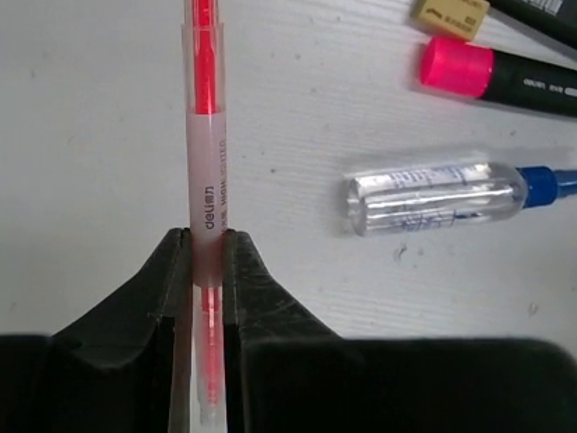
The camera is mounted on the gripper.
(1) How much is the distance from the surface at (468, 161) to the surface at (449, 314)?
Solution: 90 millimeters.
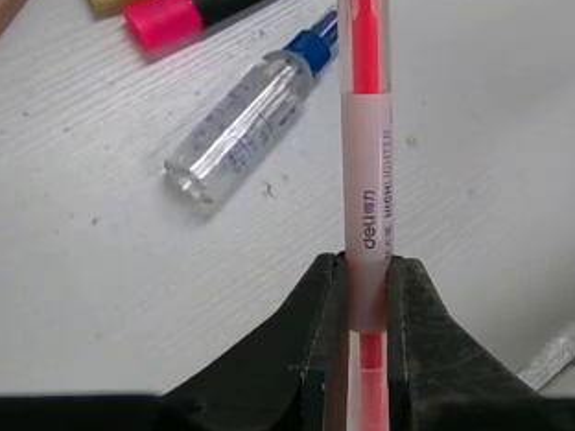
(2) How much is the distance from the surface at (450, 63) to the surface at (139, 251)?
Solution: 212 millimeters.
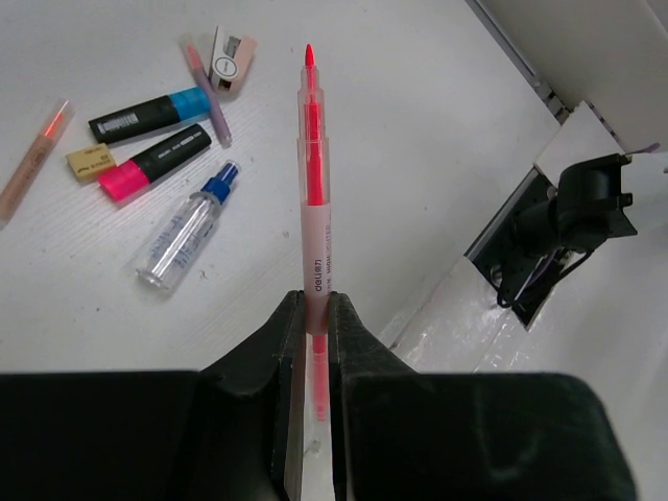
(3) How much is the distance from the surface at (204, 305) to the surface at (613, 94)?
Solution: 672 millimeters.
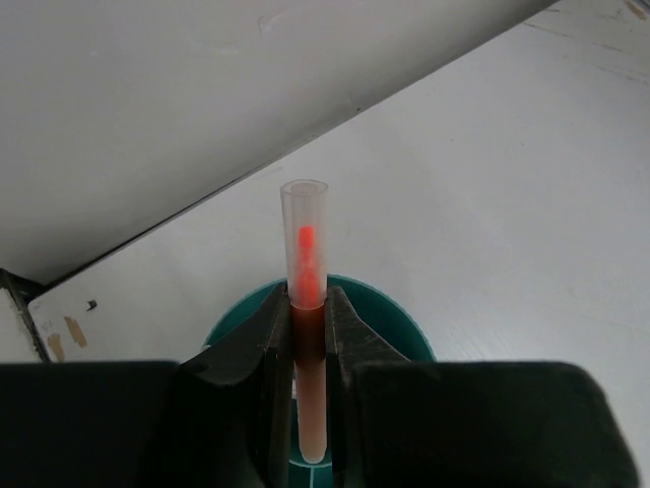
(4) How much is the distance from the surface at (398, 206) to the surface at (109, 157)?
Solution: 245 millimeters.
